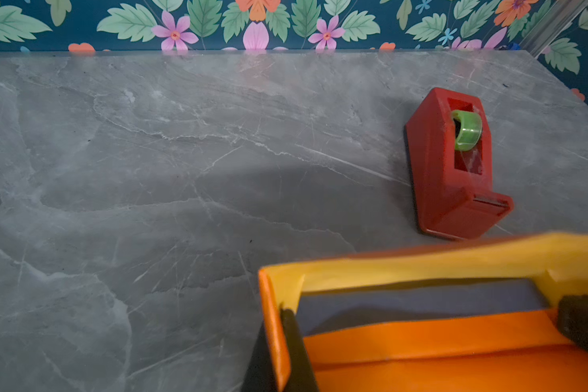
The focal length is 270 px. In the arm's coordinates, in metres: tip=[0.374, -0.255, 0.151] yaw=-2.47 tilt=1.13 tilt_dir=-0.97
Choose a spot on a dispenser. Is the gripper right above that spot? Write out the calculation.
Dispenser: pixel (448, 163)
Going straight down, the gripper lands at: (278, 327)
Gap right in the picture ~ 0.185 m
Gap up in the picture ~ 0.153 m
Picture right, in the arm's axes = (cos(yaw), sin(yaw)) = (cos(-2.47), sin(-2.47)) = (-0.783, -0.622)
Picture up, in the arm's axes = (-sin(yaw), cos(yaw)) = (0.622, -0.783)
Move = gap right * picture right + gap up * picture up = 0.185 * (-0.783, -0.622) + 0.153 * (0.622, -0.783) = (-0.050, -0.235) m
New position = tip + move = (0.374, -0.255) + (-0.050, -0.235) = (0.324, -0.490) m
Length of the move = sqrt((-0.050)**2 + (-0.235)**2) = 0.240 m
Lined up (within 0.02 m)? 0.240 >= 0.02, so no
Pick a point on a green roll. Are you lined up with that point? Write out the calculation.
Green roll: pixel (467, 130)
Going straight down, the gripper lands at: (278, 327)
Gap right in the picture ~ 0.204 m
Gap up in the picture ~ 0.181 m
Picture right, in the arm's axes = (cos(yaw), sin(yaw)) = (cos(-2.47), sin(-2.47)) = (-0.783, -0.622)
Picture up, in the arm's axes = (-sin(yaw), cos(yaw)) = (0.622, -0.783)
Move = gap right * picture right + gap up * picture up = 0.204 * (-0.783, -0.622) + 0.181 * (0.622, -0.783) = (-0.047, -0.269) m
New position = tip + move = (0.374, -0.255) + (-0.047, -0.269) = (0.327, -0.524) m
Length of the move = sqrt((-0.047)**2 + (-0.269)**2) = 0.273 m
Lined up (within 0.02 m)? 0.273 >= 0.02, so no
